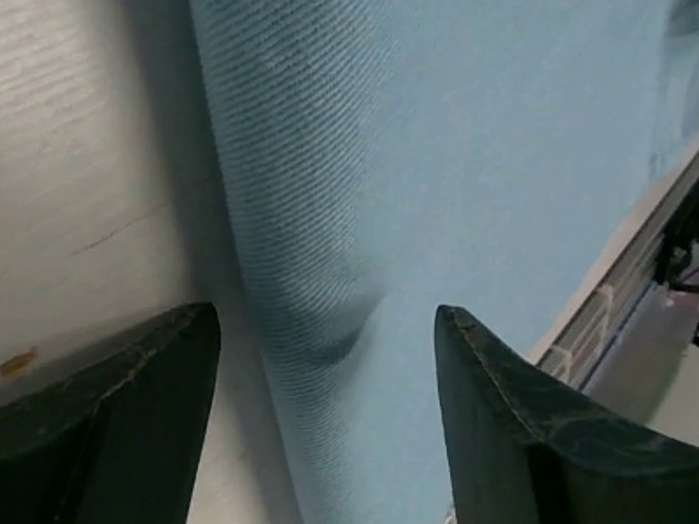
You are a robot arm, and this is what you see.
Query: what's the real distance the spot at pixel [386, 510] to the spot at pixel [328, 272]
Give it in inches. No need to be exact. Don't use digits.
Result: Four inches.
Query: Find out if the spot at pixel [633, 274] is farther than 10 inches from the camera
Write 1 for yes and 0 for no.
Result: 1
Query: Tell me the distance between the spot at pixel [20, 495] and the spot at pixel [633, 274]. Give it in inches. No need to be exact. Don't use digits.
Result: Twenty-two inches.
Query: Given 5 inches, is the spot at pixel [20, 495] nearer the camera than that? Write 1 for yes and 0 for no.
Result: 1
Query: camera to the spot at pixel [169, 509] longer than camera to the spot at pixel [386, 510]? Write 1 for yes and 0 for no.
Result: 0
